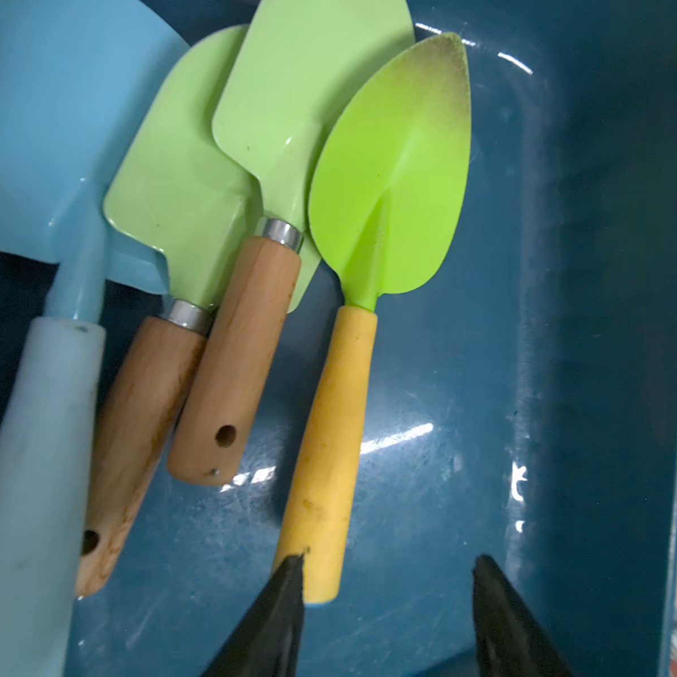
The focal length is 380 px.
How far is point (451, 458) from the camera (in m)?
0.20
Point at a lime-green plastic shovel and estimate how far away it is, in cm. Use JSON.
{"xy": [390, 177], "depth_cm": 15.2}
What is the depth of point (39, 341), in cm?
10.1
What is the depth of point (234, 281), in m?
0.13
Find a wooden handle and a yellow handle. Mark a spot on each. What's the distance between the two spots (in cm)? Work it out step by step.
Wooden handle: at (236, 363), depth ≈ 12.6 cm
Yellow handle: at (326, 469), depth ≈ 14.0 cm
Difference in the image plane ≈ 4.7 cm
Depth difference = 14.0 − 12.6 = 1.4 cm
Total distance = √(difference in the image plane² + depth difference²) = √(4.7² + 1.4²) = 4.9 cm
